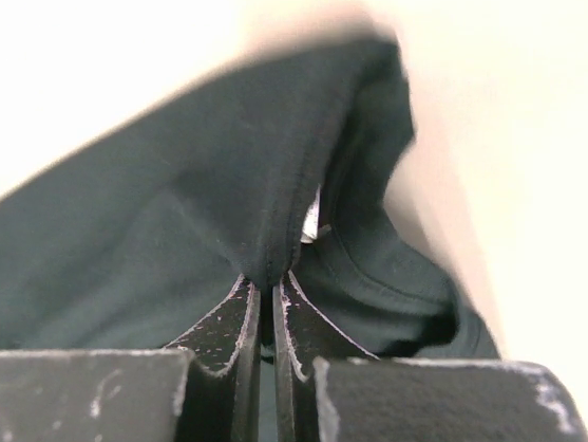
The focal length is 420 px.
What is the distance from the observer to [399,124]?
0.633 ft

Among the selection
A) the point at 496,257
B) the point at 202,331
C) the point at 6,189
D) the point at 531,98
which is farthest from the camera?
the point at 6,189

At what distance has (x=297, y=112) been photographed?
188 millimetres

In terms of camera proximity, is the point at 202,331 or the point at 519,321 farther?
the point at 519,321

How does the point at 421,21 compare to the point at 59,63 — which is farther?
the point at 59,63

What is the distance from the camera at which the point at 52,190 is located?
0.250 metres

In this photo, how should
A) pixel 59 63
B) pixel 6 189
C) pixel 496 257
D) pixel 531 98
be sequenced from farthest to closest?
pixel 6 189 → pixel 59 63 → pixel 496 257 → pixel 531 98

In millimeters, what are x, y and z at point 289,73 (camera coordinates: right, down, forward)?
(-2, -69, 192)

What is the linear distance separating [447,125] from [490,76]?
26 millimetres

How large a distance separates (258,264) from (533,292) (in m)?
0.145

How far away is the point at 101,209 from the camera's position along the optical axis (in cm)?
24.0

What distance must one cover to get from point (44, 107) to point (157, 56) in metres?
0.091

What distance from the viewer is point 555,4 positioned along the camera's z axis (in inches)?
6.62

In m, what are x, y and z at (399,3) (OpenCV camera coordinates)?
(0.047, -0.097, 0.183)

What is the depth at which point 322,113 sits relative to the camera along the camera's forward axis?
18.4 centimetres

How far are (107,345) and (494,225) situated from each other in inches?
9.51

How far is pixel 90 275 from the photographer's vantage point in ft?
0.838

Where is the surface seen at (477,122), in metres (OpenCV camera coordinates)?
(0.083, -0.045, 0.188)

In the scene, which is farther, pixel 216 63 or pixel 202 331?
pixel 216 63

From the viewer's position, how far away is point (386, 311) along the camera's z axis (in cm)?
20.7

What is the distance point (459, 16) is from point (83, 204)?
223 millimetres

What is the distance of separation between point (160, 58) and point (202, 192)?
0.259ft

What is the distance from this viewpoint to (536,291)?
203 millimetres
